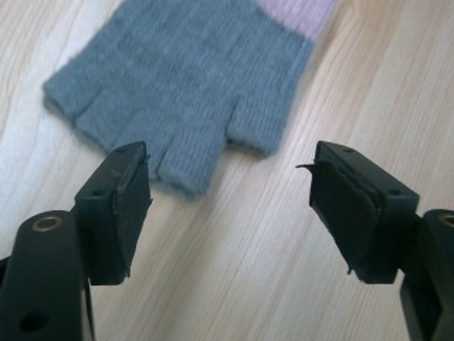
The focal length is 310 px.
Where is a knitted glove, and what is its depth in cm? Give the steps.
Location: (179, 81)
Edges: (104, 25), (277, 142)
Span in the image = sqrt((277 - 104)^2 + (142 - 25)^2) = 209 px
Physical span ≈ 11.0 cm
Depth = focal length * physical span / span in the image = 310 * 11.0 / 209 = 16.3 cm
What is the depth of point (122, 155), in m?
0.099
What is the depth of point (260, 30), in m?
0.156
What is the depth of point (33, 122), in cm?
15.9
